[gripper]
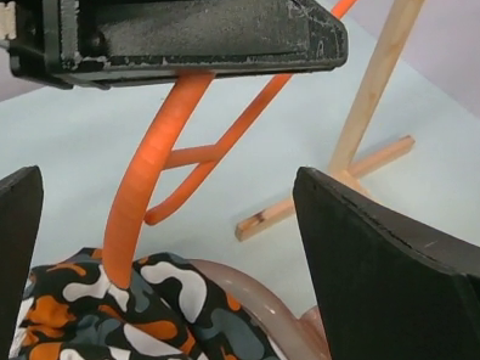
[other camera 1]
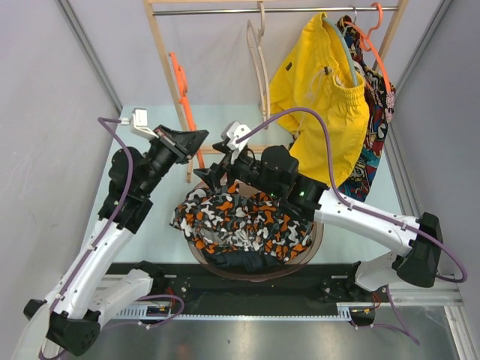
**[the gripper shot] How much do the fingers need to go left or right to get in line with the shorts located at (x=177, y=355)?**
right: 0.005 m

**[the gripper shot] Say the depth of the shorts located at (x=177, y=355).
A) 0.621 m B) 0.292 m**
B) 0.292 m

